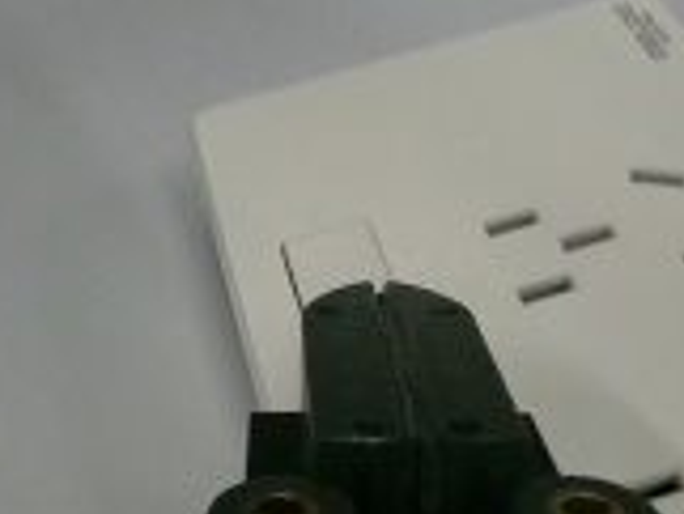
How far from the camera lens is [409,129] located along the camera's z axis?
151mm

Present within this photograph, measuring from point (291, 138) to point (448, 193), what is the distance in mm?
29

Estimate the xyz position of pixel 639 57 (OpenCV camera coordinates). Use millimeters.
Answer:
(49, -33, 156)

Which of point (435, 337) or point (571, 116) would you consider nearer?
point (435, 337)

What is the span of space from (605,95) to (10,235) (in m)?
0.112

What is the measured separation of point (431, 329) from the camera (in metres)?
0.094

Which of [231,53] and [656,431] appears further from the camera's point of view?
[231,53]

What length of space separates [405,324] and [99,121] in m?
0.121

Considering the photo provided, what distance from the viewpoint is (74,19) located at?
21.7 cm

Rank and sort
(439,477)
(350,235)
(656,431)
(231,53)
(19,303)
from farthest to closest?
(231,53), (19,303), (350,235), (656,431), (439,477)

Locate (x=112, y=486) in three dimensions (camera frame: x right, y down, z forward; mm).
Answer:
(-36, 36, 143)

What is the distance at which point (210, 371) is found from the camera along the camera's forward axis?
154mm

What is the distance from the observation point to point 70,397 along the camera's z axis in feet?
0.505

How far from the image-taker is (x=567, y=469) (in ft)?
0.371

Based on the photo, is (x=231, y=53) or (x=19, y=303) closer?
(x=19, y=303)

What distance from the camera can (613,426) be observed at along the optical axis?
0.116 m

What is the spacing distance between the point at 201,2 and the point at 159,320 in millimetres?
88

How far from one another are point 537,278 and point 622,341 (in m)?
0.015

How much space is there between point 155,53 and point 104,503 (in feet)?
0.348

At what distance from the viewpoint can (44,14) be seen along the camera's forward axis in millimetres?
219

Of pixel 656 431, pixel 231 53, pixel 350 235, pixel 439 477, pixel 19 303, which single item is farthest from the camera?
pixel 231 53

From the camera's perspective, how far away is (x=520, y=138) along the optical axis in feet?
0.484

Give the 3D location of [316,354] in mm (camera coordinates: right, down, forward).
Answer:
(-3, 10, 90)
